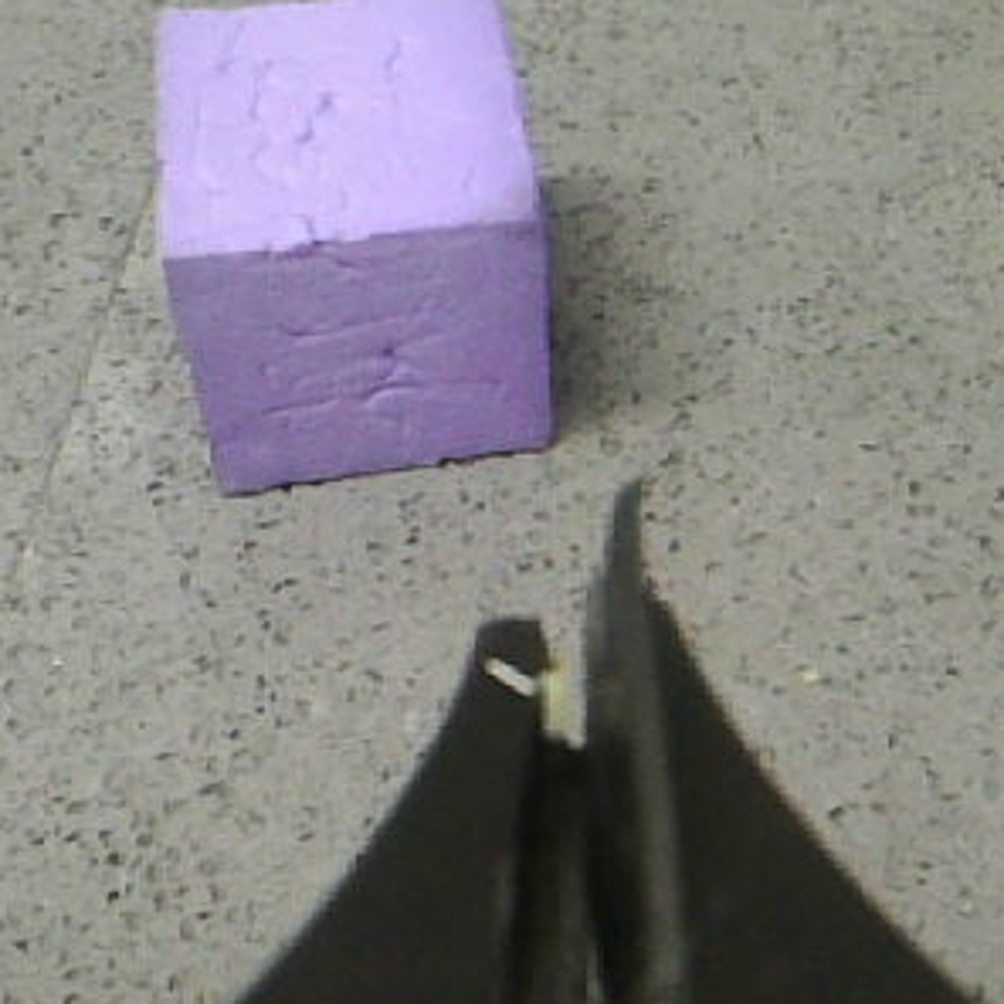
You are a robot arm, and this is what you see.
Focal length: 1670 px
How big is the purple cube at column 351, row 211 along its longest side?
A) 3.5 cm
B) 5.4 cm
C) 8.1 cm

C) 8.1 cm

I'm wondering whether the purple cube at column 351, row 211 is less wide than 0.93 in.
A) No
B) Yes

A) No

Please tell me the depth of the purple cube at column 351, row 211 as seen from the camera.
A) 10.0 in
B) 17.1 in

A) 10.0 in

